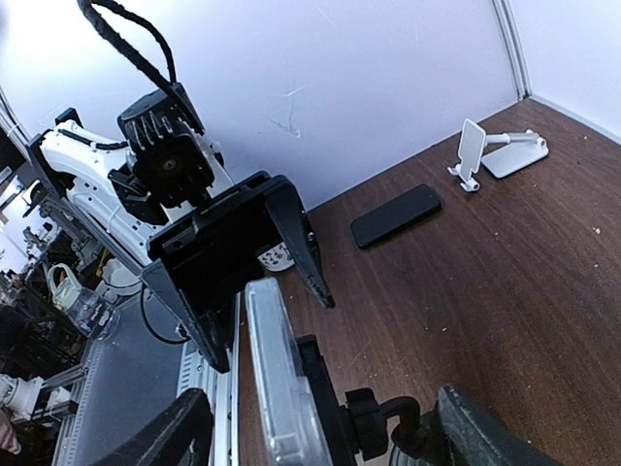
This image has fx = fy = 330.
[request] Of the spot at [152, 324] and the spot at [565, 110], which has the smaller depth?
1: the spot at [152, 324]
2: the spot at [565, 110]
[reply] 2
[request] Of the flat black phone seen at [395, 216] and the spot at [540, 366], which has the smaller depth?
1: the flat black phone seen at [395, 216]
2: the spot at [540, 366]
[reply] 2
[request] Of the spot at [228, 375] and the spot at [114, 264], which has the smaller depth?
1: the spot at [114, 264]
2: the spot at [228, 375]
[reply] 2
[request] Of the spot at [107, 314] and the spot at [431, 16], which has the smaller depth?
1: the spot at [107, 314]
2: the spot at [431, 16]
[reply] 2
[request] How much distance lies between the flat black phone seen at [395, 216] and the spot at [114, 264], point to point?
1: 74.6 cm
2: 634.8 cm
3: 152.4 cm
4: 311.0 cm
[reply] 1
